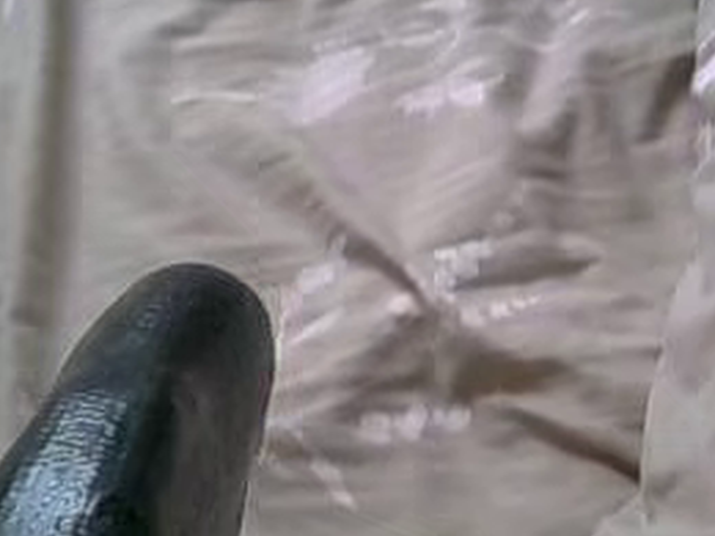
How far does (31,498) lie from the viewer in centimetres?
6.6

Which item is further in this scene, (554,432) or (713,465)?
(554,432)

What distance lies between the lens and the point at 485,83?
556 mm

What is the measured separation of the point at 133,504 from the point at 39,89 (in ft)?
1.809

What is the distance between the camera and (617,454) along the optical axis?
0.413 metres

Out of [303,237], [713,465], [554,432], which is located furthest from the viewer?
[303,237]

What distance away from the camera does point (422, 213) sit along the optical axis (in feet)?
1.637

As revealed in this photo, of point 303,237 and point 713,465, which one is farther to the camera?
point 303,237

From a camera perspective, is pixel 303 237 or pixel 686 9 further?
pixel 686 9

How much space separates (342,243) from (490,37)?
6.37 inches

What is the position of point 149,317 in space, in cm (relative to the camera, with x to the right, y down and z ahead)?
(-1.7, 0.4, 9.0)

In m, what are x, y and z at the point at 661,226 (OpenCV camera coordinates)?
(0.138, -0.019, 0.492)

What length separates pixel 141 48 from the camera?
1.975ft

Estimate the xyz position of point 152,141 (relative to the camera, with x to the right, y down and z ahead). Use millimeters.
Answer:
(-101, -63, 554)

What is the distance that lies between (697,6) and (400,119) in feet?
0.580

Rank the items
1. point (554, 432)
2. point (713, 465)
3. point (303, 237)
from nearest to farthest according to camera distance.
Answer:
point (713, 465)
point (554, 432)
point (303, 237)

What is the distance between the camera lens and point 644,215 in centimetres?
49.6

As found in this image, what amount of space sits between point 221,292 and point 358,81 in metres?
0.481

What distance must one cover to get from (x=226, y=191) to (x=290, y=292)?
7.4cm

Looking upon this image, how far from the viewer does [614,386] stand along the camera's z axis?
429 millimetres

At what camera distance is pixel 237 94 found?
1.878ft

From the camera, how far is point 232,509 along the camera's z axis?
9.4cm
